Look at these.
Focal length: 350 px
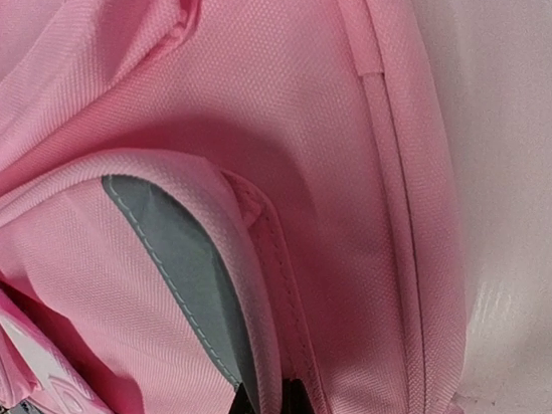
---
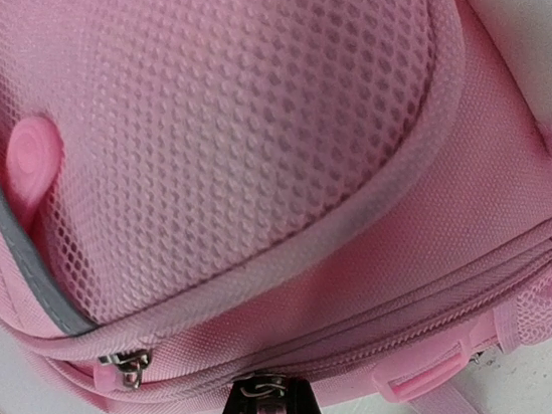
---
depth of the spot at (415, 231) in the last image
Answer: 80 millimeters
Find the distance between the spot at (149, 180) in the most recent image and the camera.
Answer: 68 millimeters
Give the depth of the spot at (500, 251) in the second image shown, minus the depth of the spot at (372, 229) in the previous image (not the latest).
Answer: -48 millimeters
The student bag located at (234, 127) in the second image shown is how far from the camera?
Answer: 64 millimeters
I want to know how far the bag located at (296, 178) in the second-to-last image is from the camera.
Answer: 134 millimeters
